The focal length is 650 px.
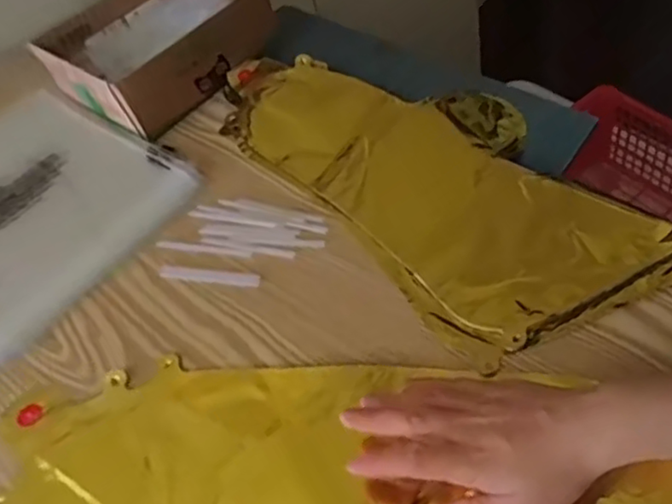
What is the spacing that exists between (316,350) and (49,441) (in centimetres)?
17.8

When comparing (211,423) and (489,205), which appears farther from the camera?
(489,205)

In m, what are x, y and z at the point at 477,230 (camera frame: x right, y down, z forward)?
(0.111, -0.017, 0.500)

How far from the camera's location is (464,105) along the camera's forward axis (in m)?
0.626

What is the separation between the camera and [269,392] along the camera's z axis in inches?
18.21

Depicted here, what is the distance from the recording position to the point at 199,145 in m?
0.625

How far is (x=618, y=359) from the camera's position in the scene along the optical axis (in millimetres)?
421

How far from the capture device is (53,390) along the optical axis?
0.502 meters

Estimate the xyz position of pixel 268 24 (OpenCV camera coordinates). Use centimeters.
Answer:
(-6.7, -23.3, 67.1)

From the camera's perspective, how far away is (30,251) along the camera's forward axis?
1.907ft

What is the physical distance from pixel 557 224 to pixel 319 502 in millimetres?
258

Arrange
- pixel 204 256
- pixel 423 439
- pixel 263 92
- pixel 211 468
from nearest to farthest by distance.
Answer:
pixel 423 439, pixel 211 468, pixel 204 256, pixel 263 92

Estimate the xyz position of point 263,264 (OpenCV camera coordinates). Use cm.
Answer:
(-5.3, 0.9, 52.9)

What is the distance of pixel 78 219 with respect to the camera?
0.593 m

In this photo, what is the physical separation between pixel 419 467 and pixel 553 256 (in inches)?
7.64

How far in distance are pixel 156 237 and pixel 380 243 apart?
0.608ft

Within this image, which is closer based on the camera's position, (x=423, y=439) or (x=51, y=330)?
(x=423, y=439)

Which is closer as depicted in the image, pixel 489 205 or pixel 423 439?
pixel 423 439

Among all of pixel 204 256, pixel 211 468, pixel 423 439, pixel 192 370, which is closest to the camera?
pixel 423 439

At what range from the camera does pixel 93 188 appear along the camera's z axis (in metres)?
0.610

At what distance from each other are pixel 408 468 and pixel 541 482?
0.074 metres

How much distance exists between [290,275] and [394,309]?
89mm

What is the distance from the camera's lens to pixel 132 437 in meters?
0.469
